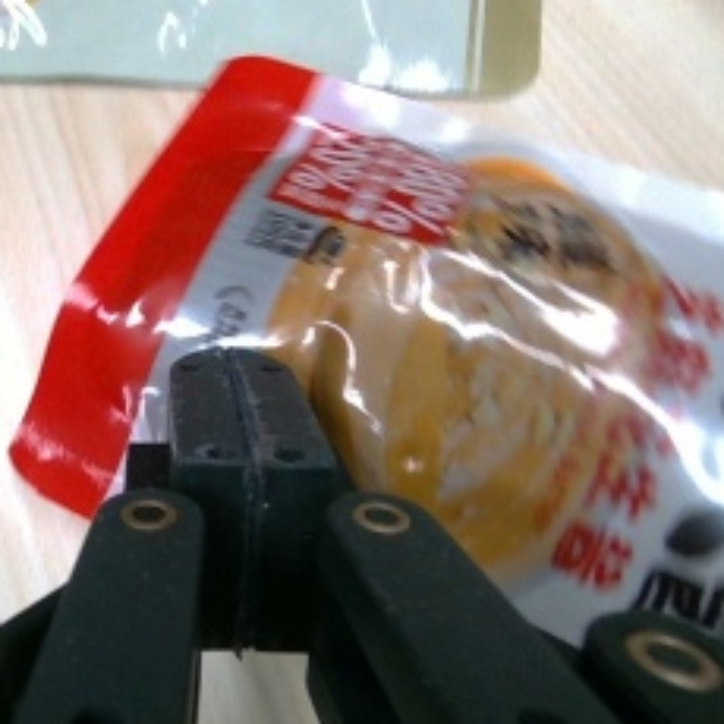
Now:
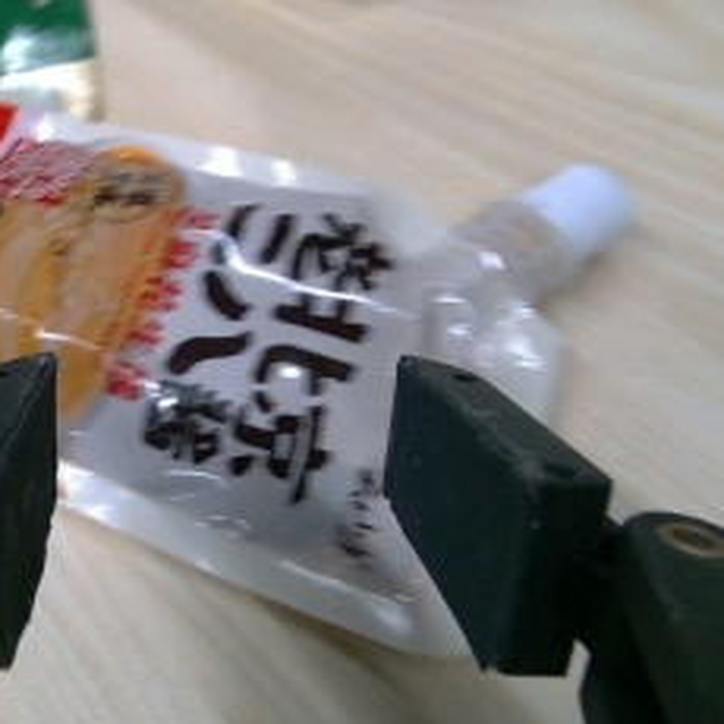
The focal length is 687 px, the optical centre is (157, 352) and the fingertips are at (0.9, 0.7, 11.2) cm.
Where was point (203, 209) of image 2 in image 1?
[686, 288]
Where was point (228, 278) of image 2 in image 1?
out of view
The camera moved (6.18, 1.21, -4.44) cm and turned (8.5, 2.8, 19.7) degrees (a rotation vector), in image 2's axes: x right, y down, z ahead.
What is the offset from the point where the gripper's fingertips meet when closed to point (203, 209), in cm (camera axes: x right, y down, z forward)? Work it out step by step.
In image 1: (686, 288)
Lens distortion: small
Corrected for the turn = (686, 288) rotated by (-8.5, -2.8, -19.7) degrees = (593, 229)
Parallax in x = 593 - 203 = 390 px
Pixels from centre = 593 - 157 = 436 px
Depth = (focal length * move right - pixels from centre * move ahead) / parallax = (687 * 6.18 - 436 * (-4.44)) / 390 = (4245.66 - (-1935.84)) / 390 = 6181.5 / 390 = 15.8 cm
Right of the camera = (x - centre x) * depth / focal length = (203 - 157) * 15.8 / 687 = 1.1 cm
Down from the camera = (y - centre y) * depth / focal length = (209 - 352) * 15.8 / 687 = -3.3 cm
From the fingertips = (right, down, depth) - fingertips = (1.1, -3.3, 15.8) - (0.9, 0.7, 11.2) = (0.2, -4.0, 4.6) cm
Would the fingertips close on that exact spot? no
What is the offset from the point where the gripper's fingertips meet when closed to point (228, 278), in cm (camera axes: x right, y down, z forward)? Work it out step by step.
In image 1: out of view, so can't triangulate
Depth by eye: about 13.8 cm
Right of the camera = (x - centre x) * depth / focal length = (228 - 157) * 13.8 / 687 = 1.4 cm
Down from the camera = (y - centre y) * depth / focal length = (278 - 352) * 13.8 / 687 = -1.5 cm
From the fingertips = (right, down, depth) - fingertips = (1.4, -1.5, 13.8) - (0.9, 0.7, 11.2) = (0.5, -2.2, 2.6) cm
Would the fingertips close on that exact spot? no
